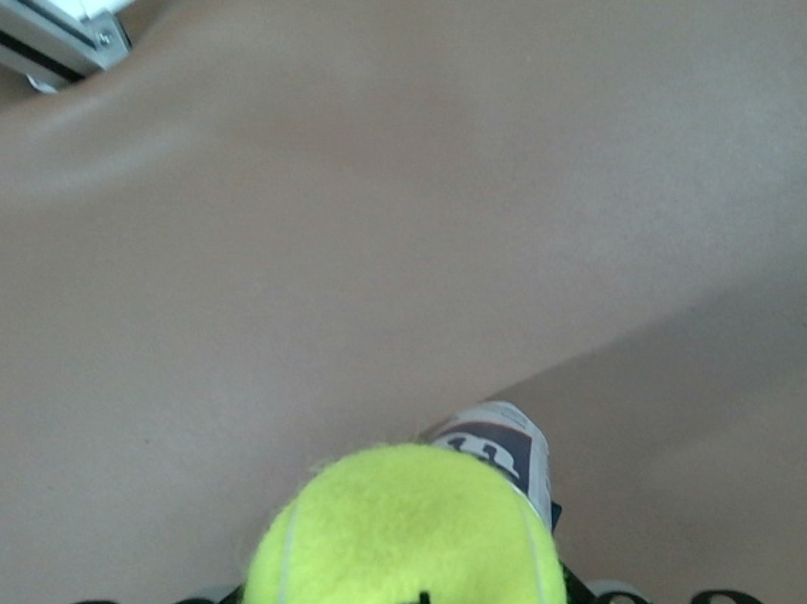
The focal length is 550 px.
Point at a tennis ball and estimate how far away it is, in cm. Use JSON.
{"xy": [407, 567], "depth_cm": 9.6}
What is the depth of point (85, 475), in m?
0.429
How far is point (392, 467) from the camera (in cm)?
11.5
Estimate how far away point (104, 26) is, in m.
0.399
